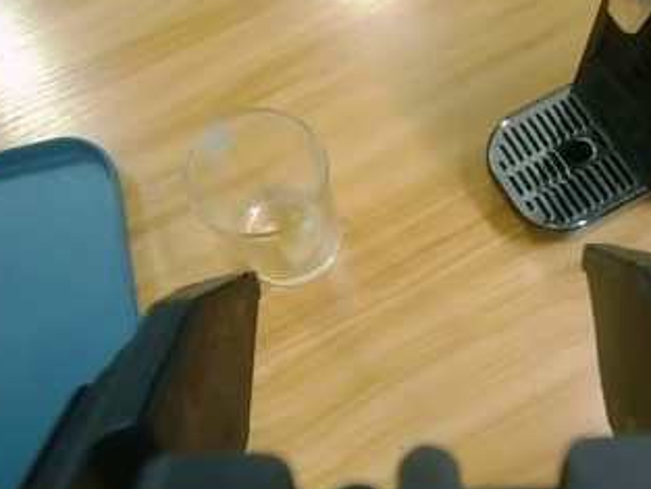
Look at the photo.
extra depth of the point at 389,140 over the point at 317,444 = 6.8 centimeters
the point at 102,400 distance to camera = 8.3 centimeters
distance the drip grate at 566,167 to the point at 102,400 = 33.5 centimeters
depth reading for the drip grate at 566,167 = 36.2 centimeters
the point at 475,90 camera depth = 41.8 centimeters
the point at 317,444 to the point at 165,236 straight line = 16.4 centimeters
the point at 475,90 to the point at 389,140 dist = 6.8 centimeters
